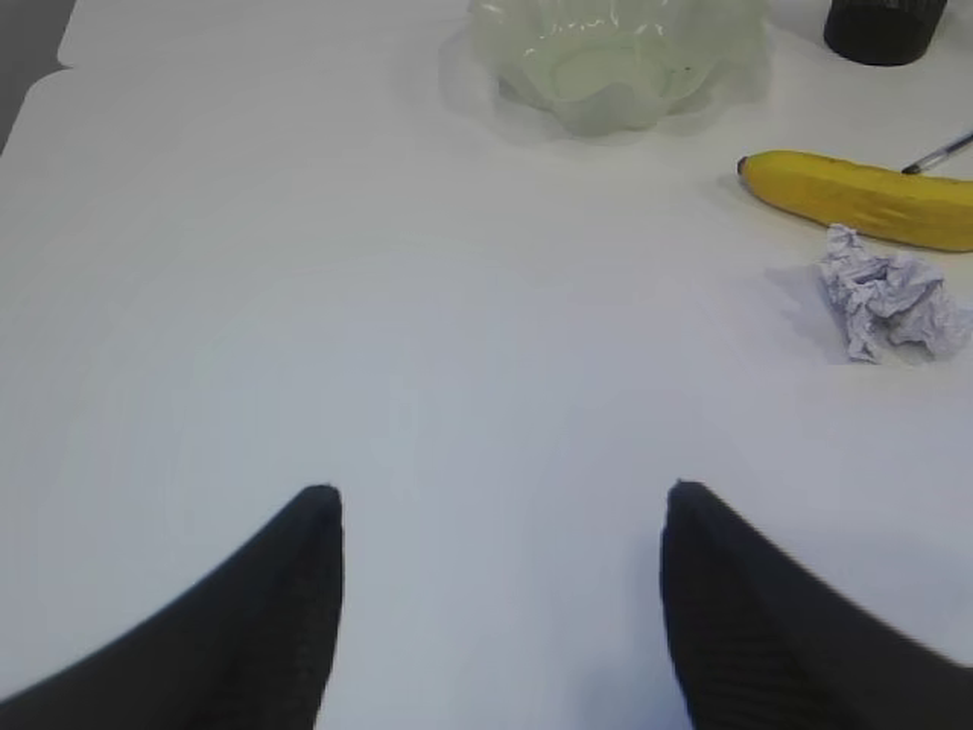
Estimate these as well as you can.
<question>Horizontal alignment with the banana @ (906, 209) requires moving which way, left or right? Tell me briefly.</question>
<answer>To bring the tool in line with the banana @ (906, 209), nudge it right.</answer>
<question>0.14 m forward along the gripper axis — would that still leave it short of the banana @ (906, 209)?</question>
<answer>yes</answer>
